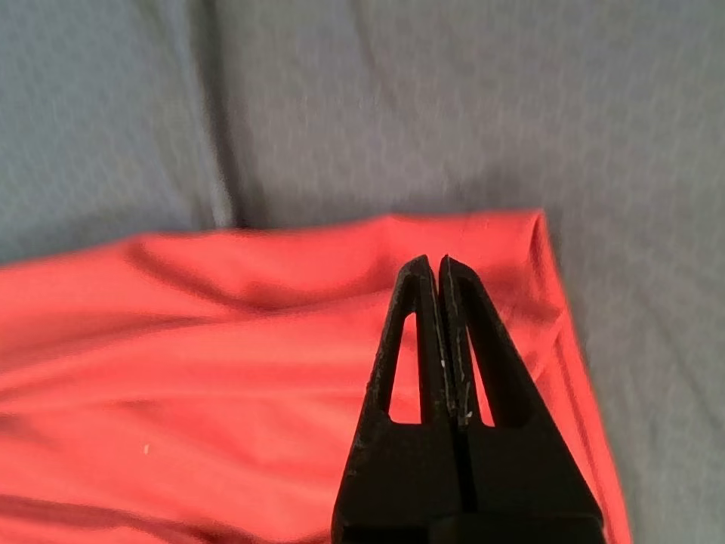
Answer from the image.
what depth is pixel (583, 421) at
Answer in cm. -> Pixel (583, 421) sits about 16.4 centimeters away.
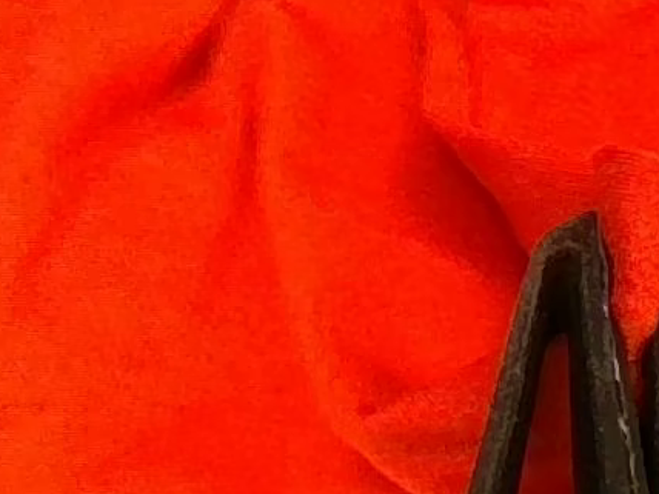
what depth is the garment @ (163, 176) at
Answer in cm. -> The garment @ (163, 176) sits about 21.9 centimeters away.
